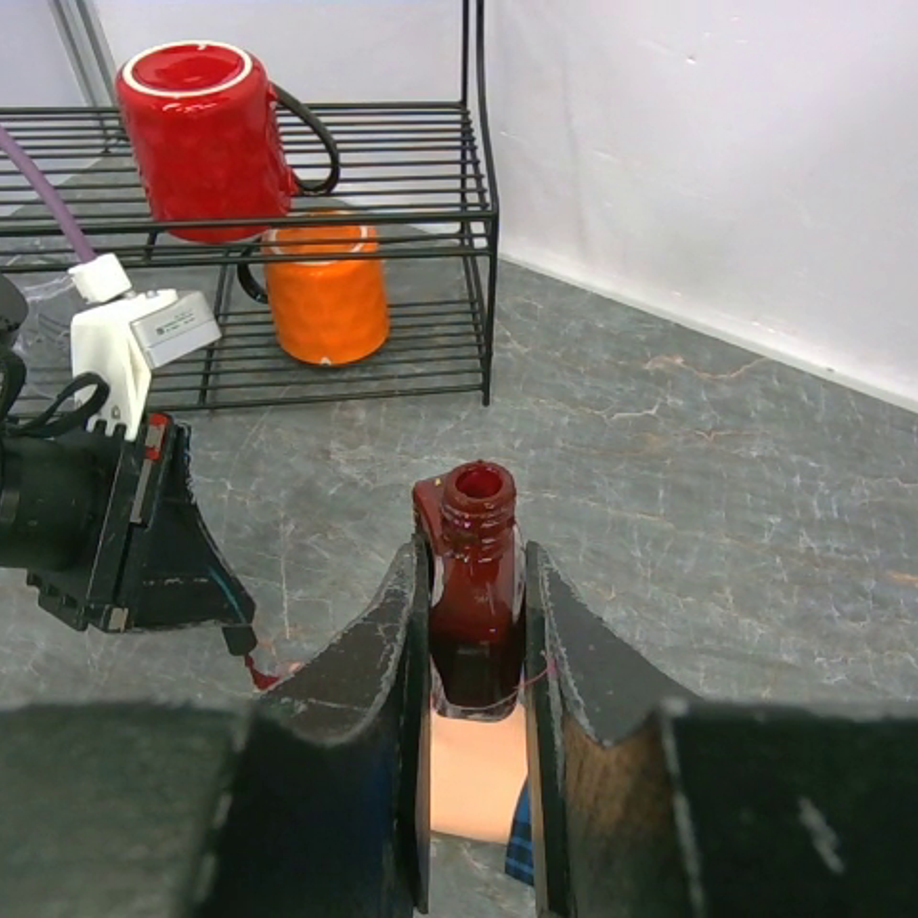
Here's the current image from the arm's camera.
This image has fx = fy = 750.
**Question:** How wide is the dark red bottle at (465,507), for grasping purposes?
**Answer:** 0.6 inches.

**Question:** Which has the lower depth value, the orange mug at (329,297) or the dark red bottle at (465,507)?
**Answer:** The dark red bottle.

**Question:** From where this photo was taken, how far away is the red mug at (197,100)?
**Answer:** 15.6 inches.

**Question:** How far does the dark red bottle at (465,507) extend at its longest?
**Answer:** 1.8 inches.

